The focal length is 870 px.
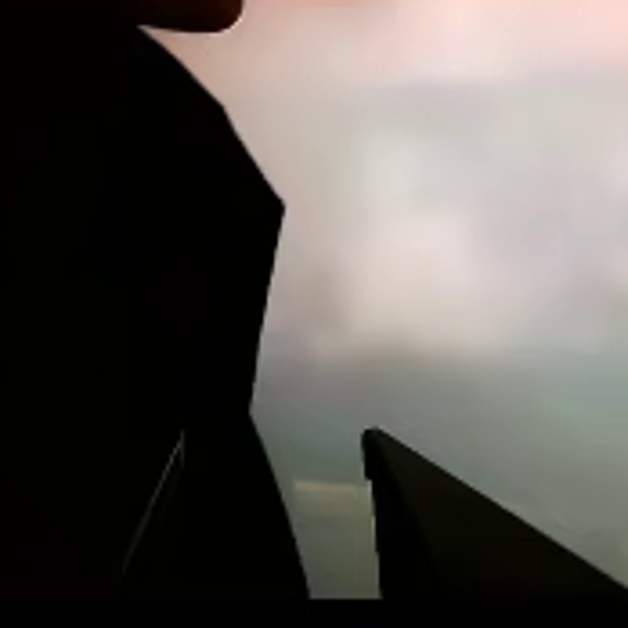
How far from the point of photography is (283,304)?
0.291 meters

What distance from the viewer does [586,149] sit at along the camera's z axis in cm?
25.5

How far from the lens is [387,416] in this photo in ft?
0.941

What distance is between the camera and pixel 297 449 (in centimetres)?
29.9

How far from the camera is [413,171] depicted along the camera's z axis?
27.1 centimetres

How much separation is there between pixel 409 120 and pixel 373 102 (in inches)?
0.51

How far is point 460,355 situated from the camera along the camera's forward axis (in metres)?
0.275

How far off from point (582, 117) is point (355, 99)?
68 millimetres

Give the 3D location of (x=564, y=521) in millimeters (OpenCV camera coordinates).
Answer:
(78, 65, 275)

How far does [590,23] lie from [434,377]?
0.375ft

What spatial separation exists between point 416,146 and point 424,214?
0.021 meters

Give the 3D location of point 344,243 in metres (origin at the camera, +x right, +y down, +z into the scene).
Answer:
(0.010, -0.023, 0.281)

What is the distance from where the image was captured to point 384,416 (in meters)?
0.287

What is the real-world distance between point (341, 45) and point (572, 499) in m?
0.159

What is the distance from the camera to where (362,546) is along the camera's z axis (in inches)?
11.74

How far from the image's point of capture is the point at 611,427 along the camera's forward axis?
0.870 feet

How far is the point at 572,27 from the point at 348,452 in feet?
0.490

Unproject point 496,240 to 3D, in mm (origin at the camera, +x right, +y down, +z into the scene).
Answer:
(55, -22, 266)
